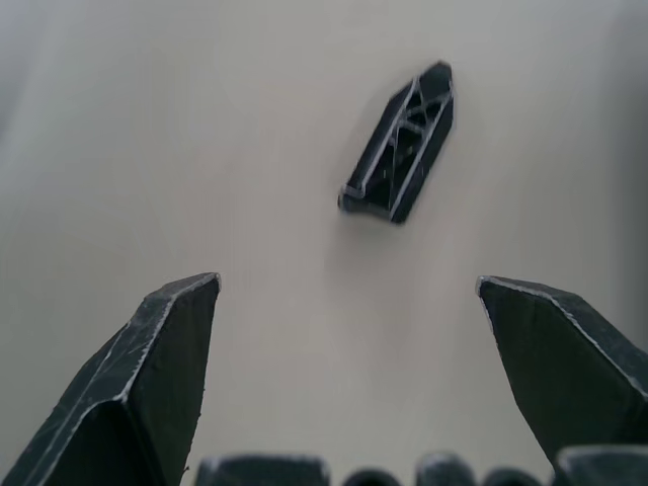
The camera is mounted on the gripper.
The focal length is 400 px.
1. Can you tell how far the surface at column 308, row 233 is from the camera? Roughly is fine.
0.17 meters
2. Can you tell how far the surface at column 535, row 299 is from the camera? Roughly is fine.
0.08 meters
3. Can you tell how far the surface at column 377, row 305 is from the camera? Roughly is fine.
0.16 meters
4. Can you tell how far the surface at column 110, row 348 is from the camera? Roughly is fine.
0.06 meters
